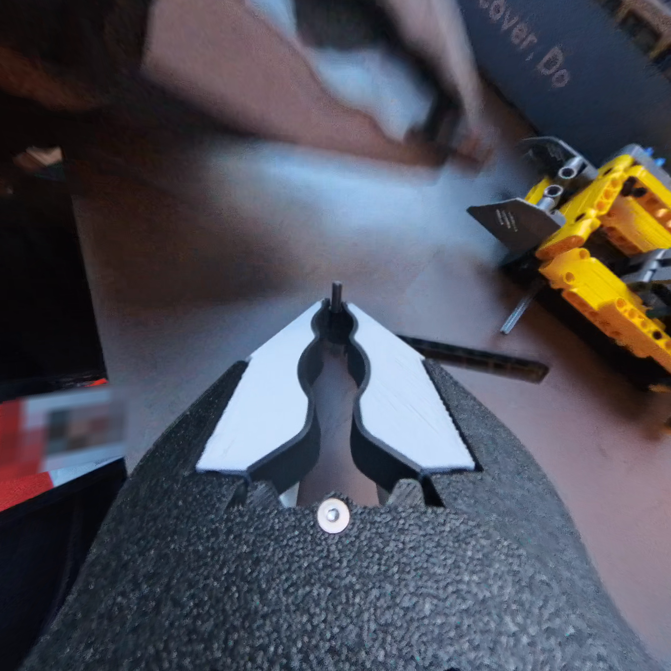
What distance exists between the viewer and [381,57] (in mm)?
98

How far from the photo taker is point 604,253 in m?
0.16

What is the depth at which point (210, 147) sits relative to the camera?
15.4 cm

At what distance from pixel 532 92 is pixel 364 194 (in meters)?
0.13

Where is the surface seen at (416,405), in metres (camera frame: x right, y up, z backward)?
(0.023, -0.020, -0.079)

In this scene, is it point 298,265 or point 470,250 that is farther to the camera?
point 470,250

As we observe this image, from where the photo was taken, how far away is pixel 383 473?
0.07m

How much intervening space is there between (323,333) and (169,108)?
85 millimetres

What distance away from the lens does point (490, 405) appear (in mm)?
166

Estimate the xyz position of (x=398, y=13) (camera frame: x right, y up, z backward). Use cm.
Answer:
(1.8, 9.1, -7.9)

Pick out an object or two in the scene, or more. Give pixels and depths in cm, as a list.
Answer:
- dark board [581,72]: 15.5 cm
- thin black pin [336,294]: 13.1 cm
- long black toothed beam [475,357]: 16.8 cm

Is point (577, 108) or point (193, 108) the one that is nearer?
point (193, 108)

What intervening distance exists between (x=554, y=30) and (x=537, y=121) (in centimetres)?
4.5

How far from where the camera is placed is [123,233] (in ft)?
0.46

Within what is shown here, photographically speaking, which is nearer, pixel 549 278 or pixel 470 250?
pixel 549 278

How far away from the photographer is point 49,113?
0.440 ft

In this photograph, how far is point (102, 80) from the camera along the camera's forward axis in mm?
69

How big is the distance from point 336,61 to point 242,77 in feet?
0.13
